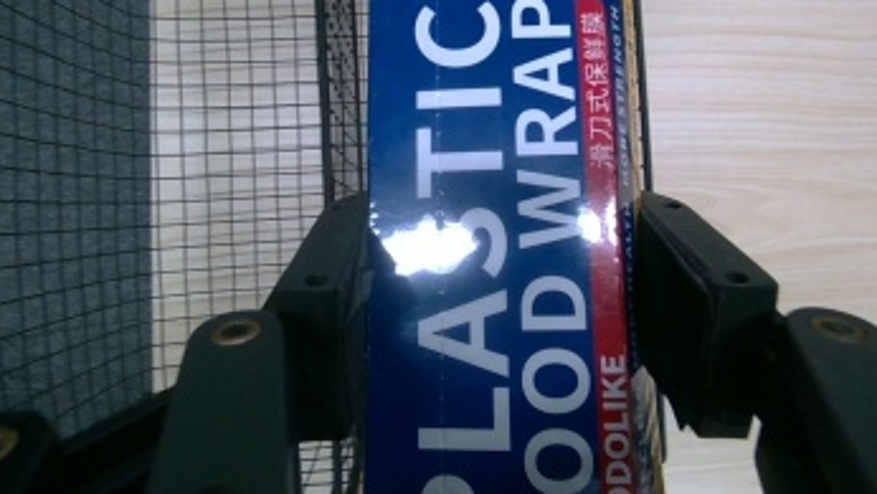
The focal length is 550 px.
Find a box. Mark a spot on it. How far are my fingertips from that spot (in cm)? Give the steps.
Where the fingertips would meet: at (493, 234), depth ≈ 11.4 cm
Box: at (508, 416), depth ≈ 8.0 cm
Ahead = object depth - fingertip depth = 8.0 - 11.4 = -3.4 cm
Right of the fingertips ≈ -0.1 cm
Down from the fingertips ≈ 2.4 cm
Total distance = sqrt(ahead^2 + right^2 + down^2) = sqrt((-3.4)^2 + (-0.1)^2 + 2.4^2) = 4.2 cm
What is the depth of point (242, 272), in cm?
34.5
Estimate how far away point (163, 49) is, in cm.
34.3
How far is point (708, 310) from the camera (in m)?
0.071
